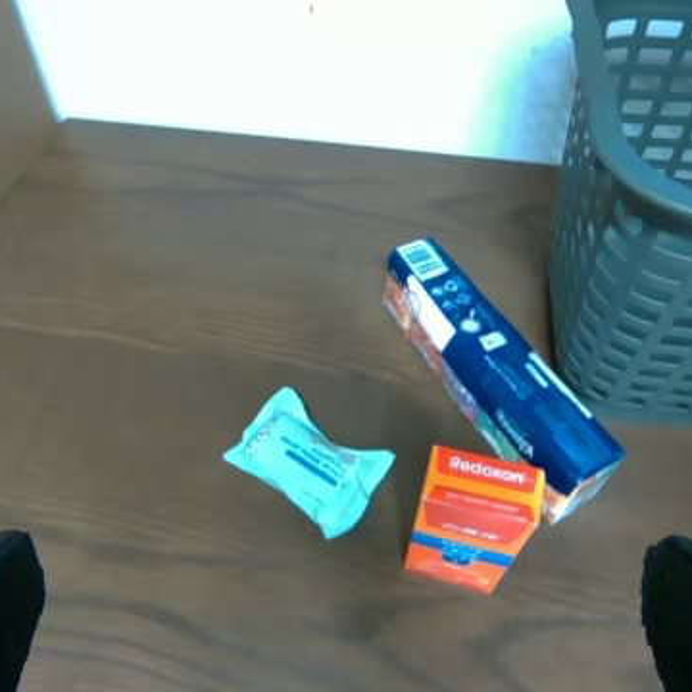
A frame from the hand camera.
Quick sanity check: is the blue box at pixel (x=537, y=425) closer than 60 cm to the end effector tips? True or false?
True
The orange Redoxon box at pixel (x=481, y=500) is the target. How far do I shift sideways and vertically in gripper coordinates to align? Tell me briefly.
Move 8.3 cm to the right and 16.8 cm down.
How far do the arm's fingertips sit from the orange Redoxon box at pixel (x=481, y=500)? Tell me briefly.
I estimate 28.6 cm.
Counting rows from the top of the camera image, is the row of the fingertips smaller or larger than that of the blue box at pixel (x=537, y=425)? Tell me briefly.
The row number is larger for the fingertips.
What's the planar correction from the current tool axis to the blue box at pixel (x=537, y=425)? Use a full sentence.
The gripper should go 15.0 cm to the right and 18.9 cm down.
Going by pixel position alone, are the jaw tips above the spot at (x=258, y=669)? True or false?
True.
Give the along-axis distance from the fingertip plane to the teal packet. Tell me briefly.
Roughly 32.1 cm.
